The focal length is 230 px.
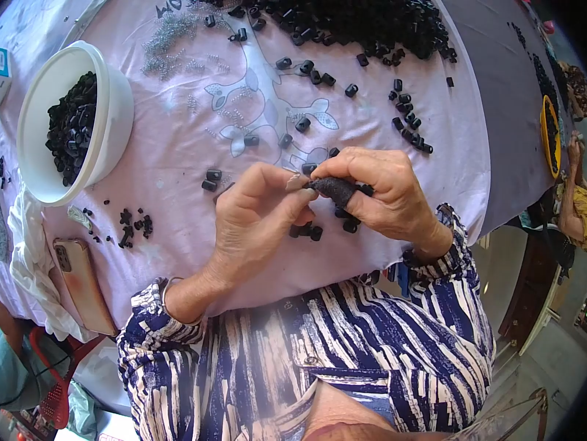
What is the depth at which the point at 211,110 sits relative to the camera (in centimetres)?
19.7

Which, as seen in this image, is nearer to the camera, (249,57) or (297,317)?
(249,57)

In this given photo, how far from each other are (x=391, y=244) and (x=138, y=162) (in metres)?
0.319

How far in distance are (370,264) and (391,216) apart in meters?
0.126

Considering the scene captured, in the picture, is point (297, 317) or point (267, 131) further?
point (297, 317)

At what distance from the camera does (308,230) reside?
0.814 feet

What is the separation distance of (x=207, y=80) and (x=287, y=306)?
0.275 m

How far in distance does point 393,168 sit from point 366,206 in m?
0.039

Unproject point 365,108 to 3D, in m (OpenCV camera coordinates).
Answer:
(0.082, -0.124, 0.220)

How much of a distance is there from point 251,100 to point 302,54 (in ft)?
0.259

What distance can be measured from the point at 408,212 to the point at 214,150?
0.620ft

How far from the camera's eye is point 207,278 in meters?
0.192

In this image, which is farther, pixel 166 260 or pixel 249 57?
pixel 166 260

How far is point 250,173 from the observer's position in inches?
6.87

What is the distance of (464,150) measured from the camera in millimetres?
252

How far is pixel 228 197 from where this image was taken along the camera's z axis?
172mm

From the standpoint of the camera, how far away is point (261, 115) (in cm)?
20.7

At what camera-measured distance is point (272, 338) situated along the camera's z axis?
0.230 metres

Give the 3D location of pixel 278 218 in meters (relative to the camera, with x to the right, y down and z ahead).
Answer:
(-0.012, -0.001, 0.187)

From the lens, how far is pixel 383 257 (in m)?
0.280

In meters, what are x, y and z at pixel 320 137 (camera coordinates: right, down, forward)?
(0.029, -0.085, 0.220)
